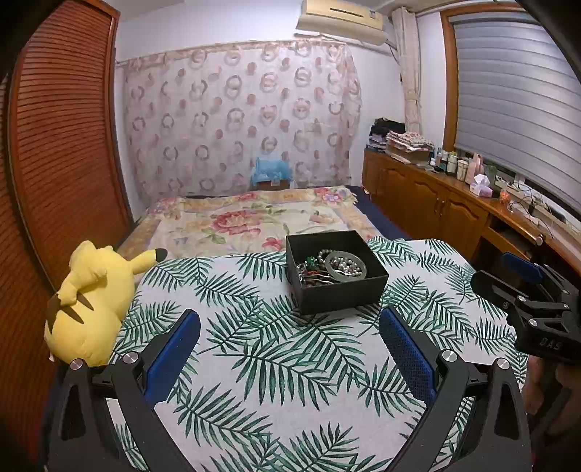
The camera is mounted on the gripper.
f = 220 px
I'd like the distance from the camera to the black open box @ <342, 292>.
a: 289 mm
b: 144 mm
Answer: a
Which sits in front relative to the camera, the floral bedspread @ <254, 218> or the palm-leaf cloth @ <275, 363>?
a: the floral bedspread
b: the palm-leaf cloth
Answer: b
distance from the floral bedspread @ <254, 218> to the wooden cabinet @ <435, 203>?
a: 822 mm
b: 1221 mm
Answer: b
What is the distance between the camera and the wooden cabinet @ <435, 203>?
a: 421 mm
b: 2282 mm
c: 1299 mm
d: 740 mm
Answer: c
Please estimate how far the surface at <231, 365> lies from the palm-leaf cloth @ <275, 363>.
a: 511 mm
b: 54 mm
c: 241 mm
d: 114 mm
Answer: b
